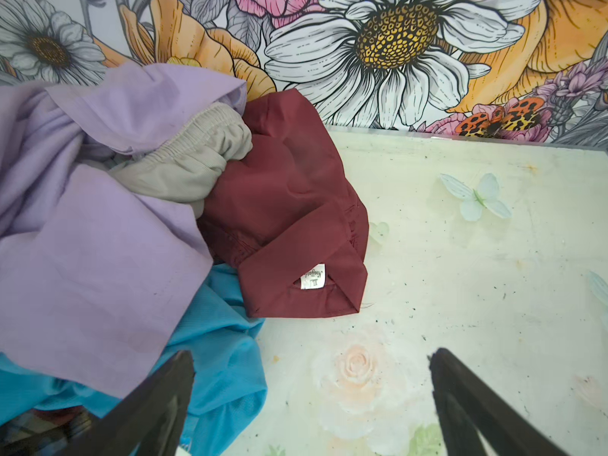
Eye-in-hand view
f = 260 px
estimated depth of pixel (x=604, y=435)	0.277 metres.
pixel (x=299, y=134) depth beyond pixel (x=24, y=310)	0.147 metres.
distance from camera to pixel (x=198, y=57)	0.348 metres.
